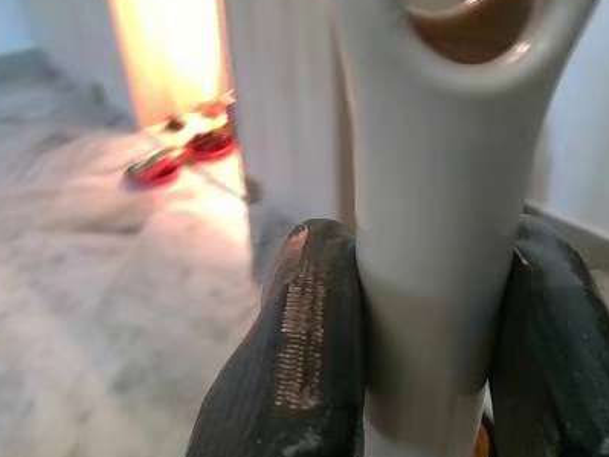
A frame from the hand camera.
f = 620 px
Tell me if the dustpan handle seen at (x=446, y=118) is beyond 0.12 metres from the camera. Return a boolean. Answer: False
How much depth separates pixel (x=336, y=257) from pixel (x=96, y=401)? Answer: Approx. 1.081 metres.
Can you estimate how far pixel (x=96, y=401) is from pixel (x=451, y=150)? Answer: Approx. 1.206 metres.
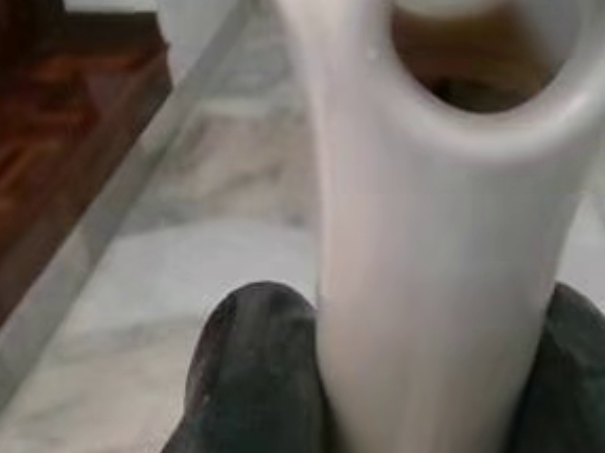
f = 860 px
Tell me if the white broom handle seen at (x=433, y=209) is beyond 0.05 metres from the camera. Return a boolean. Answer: True
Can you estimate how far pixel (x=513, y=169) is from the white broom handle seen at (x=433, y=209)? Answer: Approx. 0.006 metres.
